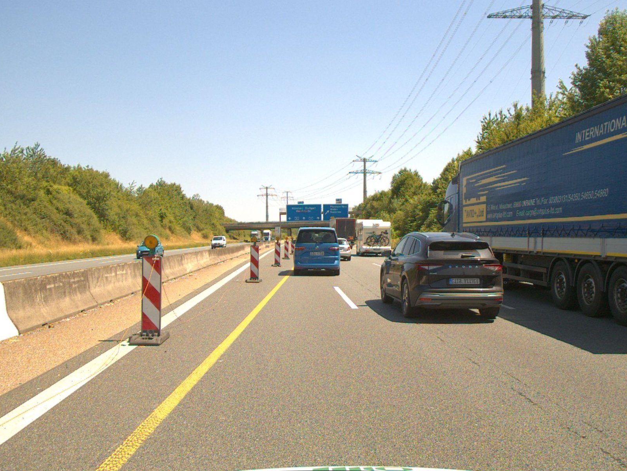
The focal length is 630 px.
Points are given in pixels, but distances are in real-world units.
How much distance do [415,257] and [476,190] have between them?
8.81 metres

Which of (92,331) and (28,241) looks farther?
(28,241)

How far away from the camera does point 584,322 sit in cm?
1149

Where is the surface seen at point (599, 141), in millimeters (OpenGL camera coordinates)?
(5614, 1761, -12279)

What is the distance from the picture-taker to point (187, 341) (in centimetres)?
934

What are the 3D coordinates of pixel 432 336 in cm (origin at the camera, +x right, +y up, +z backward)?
(188, -151, -992)

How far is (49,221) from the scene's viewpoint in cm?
7102

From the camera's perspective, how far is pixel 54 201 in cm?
7698

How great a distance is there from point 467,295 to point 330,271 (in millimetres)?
14491

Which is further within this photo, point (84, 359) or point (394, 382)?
point (84, 359)

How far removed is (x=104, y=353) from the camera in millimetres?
8604

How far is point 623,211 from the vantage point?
1133 cm

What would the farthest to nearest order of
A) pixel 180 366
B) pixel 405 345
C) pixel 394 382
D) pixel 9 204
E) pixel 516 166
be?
pixel 9 204 > pixel 516 166 > pixel 405 345 > pixel 180 366 > pixel 394 382

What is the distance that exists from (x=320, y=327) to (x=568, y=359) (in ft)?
13.7

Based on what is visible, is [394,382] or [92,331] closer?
[394,382]

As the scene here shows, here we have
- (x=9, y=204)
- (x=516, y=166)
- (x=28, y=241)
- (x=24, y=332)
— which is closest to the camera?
(x=24, y=332)

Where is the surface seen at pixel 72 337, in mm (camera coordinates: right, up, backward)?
(-3630, -1465, -9641)

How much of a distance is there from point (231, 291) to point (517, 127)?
4639 cm

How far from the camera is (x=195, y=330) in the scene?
34.0 ft

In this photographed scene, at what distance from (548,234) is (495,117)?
59.8 metres

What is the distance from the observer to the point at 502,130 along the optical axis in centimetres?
6712

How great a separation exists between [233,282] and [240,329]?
10829 mm

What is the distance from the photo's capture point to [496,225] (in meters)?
18.2
